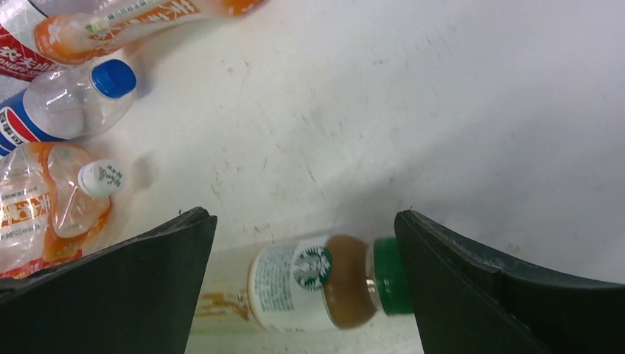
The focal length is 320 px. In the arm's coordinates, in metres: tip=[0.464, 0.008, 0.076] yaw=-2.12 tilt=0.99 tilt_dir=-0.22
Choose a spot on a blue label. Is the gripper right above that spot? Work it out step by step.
Blue label: at (20, 132)
Where the gripper would land: (350, 207)
Offset right in the image ≈ -0.307 m
Offset up in the image ≈ 0.065 m
Image right, in the arm's axes = (cos(yaw), sin(yaw)) = (cos(-2.12), sin(-2.12)) = (-0.522, -0.853)
Image up, in the arm's axes = (-sin(yaw), cos(yaw)) = (0.853, -0.522)
Move = offset right × image right + offset up × image up = -0.307 × (-0.522, -0.853) + 0.065 × (0.853, -0.522) = (0.216, 0.228) m
New position = tip + move = (0.464, 0.008) + (0.216, 0.228) = (0.680, 0.236) m
Distance to move = √(0.216² + 0.228²) = 0.314 m
Lined up (within 0.02 m)? 0.314 ≥ 0.02, so no
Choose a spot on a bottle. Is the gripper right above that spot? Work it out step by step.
Bottle: at (74, 101)
Where the gripper would land: (350, 207)
Offset right in the image ≈ -0.265 m
Offset up in the image ≈ 0.096 m
Image right, in the arm's axes = (cos(yaw), sin(yaw)) = (cos(-2.12), sin(-2.12)) = (-0.522, -0.853)
Image up, in the arm's axes = (-sin(yaw), cos(yaw)) = (0.853, -0.522)
Move = offset right × image right + offset up × image up = -0.265 × (-0.522, -0.853) + 0.096 × (0.853, -0.522) = (0.220, 0.176) m
New position = tip + move = (0.464, 0.008) + (0.220, 0.176) = (0.684, 0.184) m
Distance to move = √(0.220² + 0.176²) = 0.282 m
Lined up (within 0.02 m)? 0.282 ≥ 0.02, so no
